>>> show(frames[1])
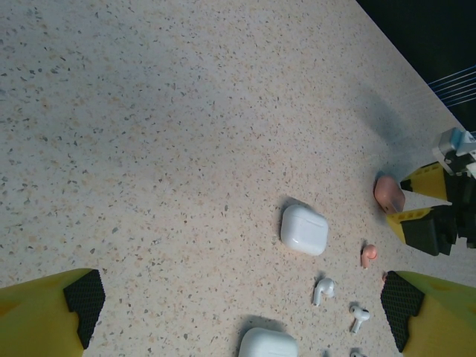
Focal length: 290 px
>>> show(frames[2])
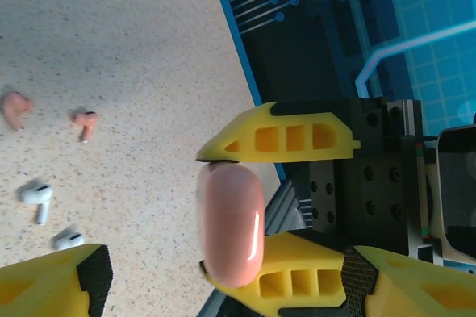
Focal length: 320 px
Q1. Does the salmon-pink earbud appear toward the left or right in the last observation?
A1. left

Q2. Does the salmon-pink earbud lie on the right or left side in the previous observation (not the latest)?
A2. right

